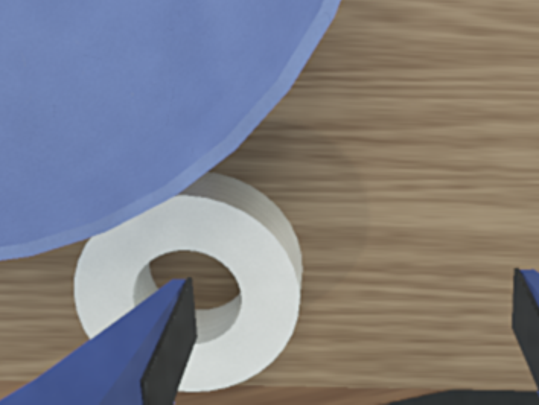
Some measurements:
the roll of tape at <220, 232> from gripper fingertips (mm): 65
the point at <148, 232> distance (gripper tips) (mm): 78
gap fingertips the point at <401, 57> (mm): 82
